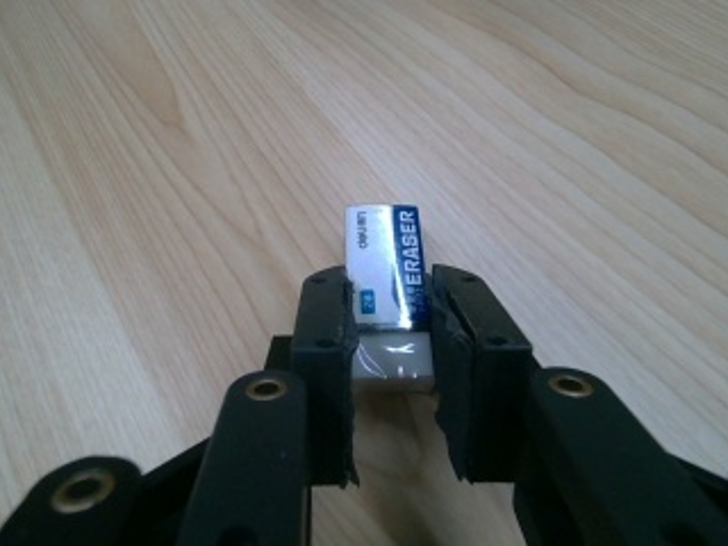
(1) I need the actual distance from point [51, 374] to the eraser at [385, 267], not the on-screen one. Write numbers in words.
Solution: Eighty-two millimetres
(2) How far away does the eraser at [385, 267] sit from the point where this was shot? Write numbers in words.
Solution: Ninety-one millimetres
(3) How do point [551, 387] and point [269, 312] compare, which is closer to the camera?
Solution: Point [551, 387]
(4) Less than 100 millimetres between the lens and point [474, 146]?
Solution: No
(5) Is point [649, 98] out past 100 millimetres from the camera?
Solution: Yes
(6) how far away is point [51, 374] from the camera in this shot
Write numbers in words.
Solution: One hundred eleven millimetres
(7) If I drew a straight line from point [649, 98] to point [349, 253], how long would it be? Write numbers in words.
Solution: One hundred eighteen millimetres
